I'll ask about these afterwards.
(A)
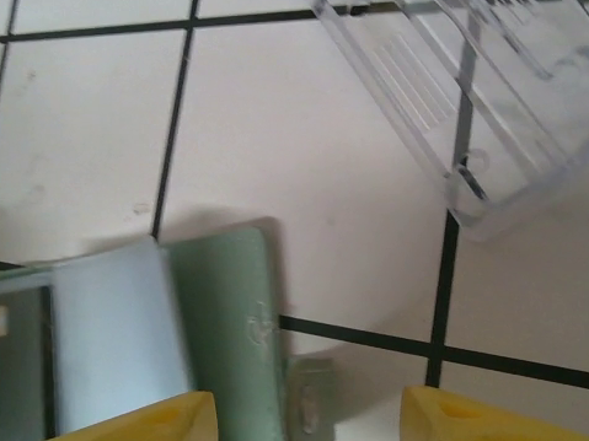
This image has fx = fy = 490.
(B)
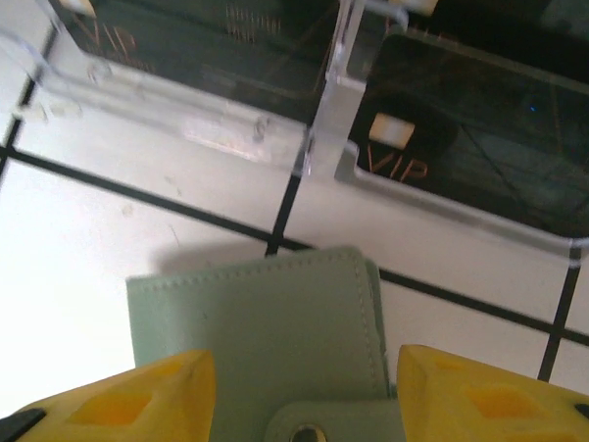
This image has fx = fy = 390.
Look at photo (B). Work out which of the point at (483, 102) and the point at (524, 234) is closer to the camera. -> The point at (483, 102)
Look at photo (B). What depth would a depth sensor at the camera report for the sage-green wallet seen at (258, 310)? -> 11.3 centimeters
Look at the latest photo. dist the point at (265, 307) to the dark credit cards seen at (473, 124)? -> 7.5 centimeters
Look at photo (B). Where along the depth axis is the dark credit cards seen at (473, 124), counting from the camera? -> 9.8 centimeters
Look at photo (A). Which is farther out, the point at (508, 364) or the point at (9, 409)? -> The point at (9, 409)
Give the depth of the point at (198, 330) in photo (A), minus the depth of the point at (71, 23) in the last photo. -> 3.3 centimeters
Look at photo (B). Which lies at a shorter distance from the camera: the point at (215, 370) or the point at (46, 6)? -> The point at (215, 370)
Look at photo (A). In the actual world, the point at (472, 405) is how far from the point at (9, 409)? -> 16.9 centimeters
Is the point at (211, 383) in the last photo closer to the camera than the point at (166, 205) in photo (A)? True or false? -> True
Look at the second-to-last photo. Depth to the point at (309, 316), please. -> 14.5 centimeters
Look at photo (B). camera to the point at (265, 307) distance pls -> 11.3 centimeters
